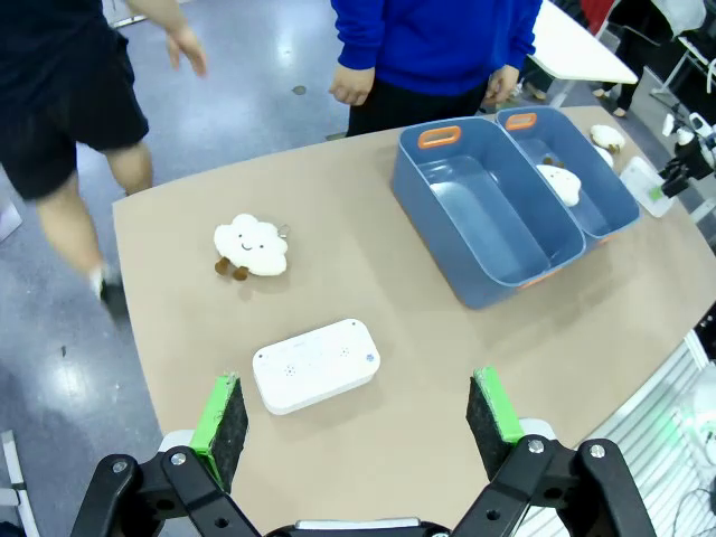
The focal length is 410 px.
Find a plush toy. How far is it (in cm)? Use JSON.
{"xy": [250, 245], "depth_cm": 49.5}
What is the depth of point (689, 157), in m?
0.597
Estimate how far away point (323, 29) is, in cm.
241.2
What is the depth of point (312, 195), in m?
0.599
